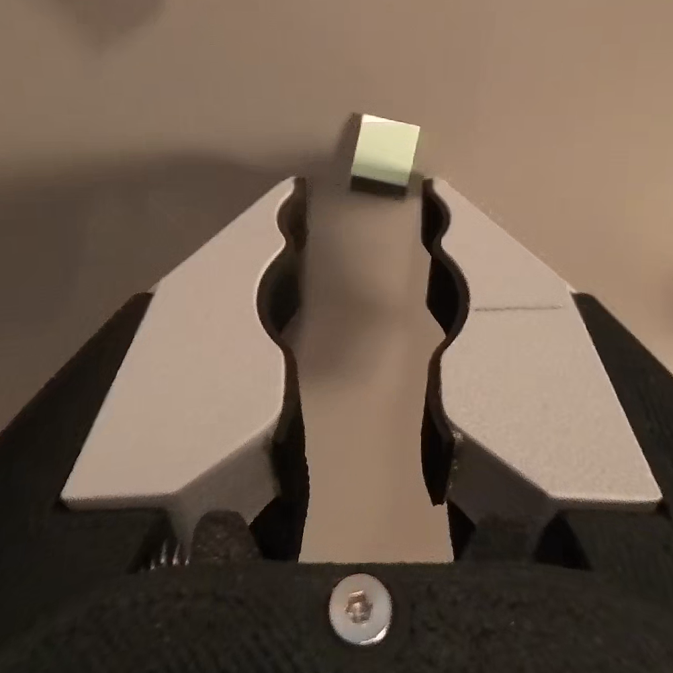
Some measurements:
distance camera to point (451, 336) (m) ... 0.103
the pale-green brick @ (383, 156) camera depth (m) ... 0.146
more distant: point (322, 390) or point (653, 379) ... point (322, 390)
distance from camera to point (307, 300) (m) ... 0.160
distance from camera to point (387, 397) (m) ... 0.166
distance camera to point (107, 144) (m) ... 0.151
